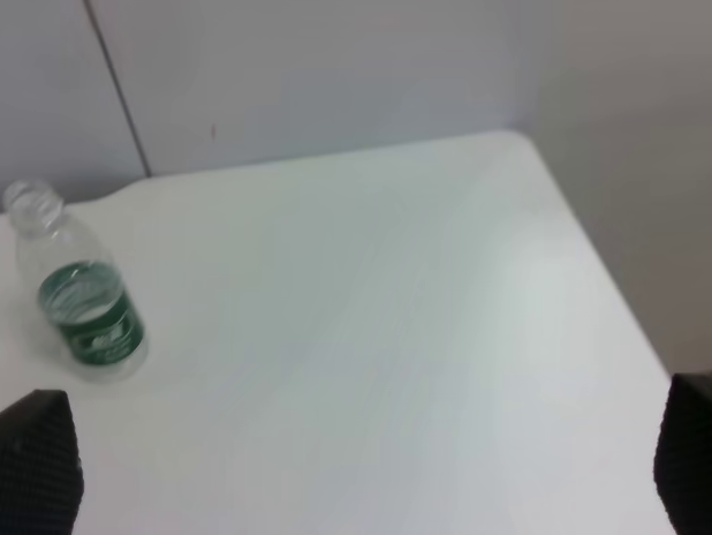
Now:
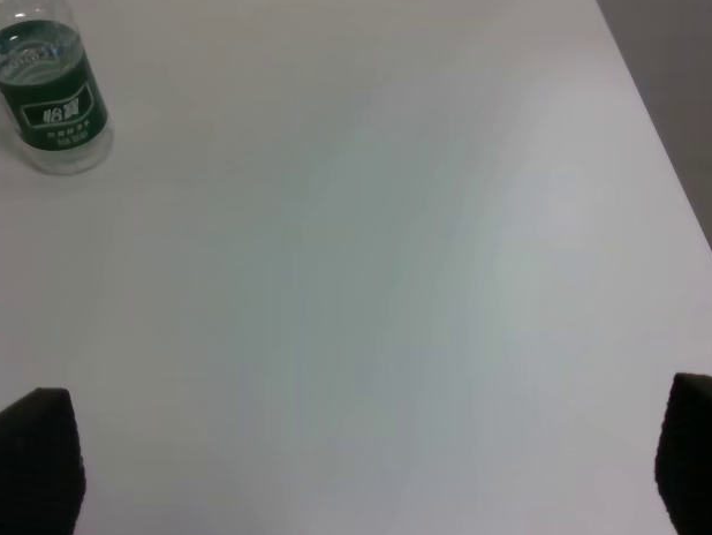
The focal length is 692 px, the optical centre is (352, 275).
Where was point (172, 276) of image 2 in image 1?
[211, 469]
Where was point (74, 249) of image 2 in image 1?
[125, 453]
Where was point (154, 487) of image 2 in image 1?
out of view
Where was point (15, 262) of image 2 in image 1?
hidden
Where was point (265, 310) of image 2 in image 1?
[294, 493]
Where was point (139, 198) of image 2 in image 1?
[176, 397]
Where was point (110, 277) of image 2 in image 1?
[158, 476]
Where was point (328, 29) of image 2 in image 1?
[322, 217]
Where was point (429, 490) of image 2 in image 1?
out of view
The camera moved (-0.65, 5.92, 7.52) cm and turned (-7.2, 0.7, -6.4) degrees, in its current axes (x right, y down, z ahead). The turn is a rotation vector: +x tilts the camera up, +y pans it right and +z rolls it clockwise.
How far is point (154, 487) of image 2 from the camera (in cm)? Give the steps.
In image 1: out of view, so can't triangulate
Depth: about 33.7 cm
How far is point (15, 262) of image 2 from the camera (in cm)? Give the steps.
In image 1: hidden, so can't triangulate
Depth: about 41.6 cm
